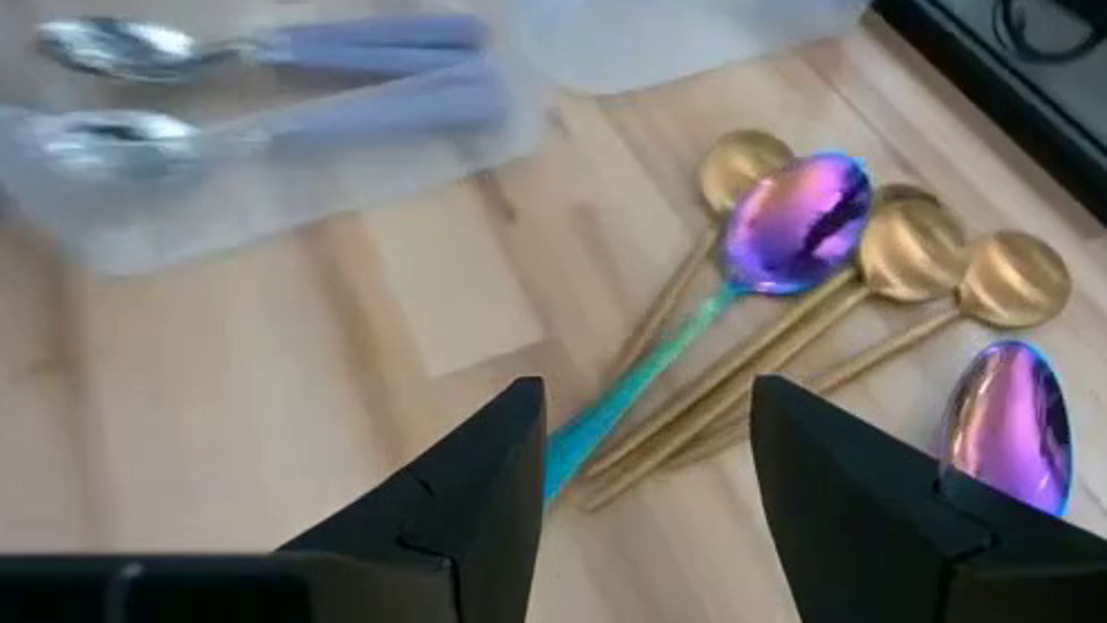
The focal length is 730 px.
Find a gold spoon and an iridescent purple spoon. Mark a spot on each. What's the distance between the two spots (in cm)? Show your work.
Gold spoon: at (913, 263), depth ≈ 26.9 cm
Iridescent purple spoon: at (1007, 444), depth ≈ 22.2 cm
Gap in the image plane ≈ 5.8 cm
Depth gap = 26.9 − 22.2 = 4.7 cm
Total distance = √(gap in the image plane² + depth gap²) = √(5.8² + 4.7²) = 7.5 cm
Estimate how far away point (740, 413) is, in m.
0.237
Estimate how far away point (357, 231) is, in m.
0.260
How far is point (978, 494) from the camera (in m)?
0.069
